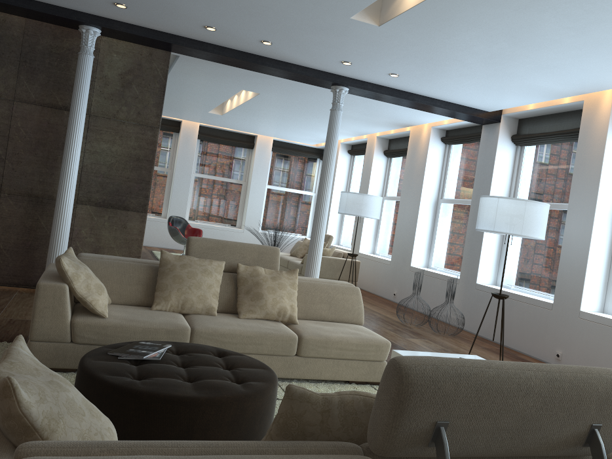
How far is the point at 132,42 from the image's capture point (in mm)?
6586

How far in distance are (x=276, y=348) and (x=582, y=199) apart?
407cm

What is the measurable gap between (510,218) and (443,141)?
160 inches

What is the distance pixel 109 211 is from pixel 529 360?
5054 mm

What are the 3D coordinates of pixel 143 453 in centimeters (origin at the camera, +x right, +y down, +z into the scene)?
(-36, 49, 129)

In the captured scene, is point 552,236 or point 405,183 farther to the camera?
point 405,183

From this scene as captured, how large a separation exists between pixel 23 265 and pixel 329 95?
14.9ft

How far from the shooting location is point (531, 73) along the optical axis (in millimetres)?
5794

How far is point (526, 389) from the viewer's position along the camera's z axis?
1.49m

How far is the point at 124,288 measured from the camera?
4364mm

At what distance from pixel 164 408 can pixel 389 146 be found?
31.1 ft

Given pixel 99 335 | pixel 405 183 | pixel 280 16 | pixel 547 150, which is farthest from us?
pixel 405 183

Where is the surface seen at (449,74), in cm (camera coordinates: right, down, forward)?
(156, -169, 627)

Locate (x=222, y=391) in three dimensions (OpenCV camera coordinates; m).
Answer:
(-0.40, 0.77, 2.79)

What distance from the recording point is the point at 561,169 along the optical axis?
720 centimetres

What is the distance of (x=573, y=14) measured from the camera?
4200mm

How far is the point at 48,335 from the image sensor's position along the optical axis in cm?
371

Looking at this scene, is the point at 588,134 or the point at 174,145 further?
the point at 174,145

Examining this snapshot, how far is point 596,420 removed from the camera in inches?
62.9

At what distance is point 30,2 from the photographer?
5871 millimetres

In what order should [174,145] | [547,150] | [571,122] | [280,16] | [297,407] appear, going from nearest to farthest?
[297,407] < [280,16] < [571,122] < [547,150] < [174,145]

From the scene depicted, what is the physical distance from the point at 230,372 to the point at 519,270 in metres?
5.51

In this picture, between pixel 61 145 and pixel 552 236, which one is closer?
pixel 61 145
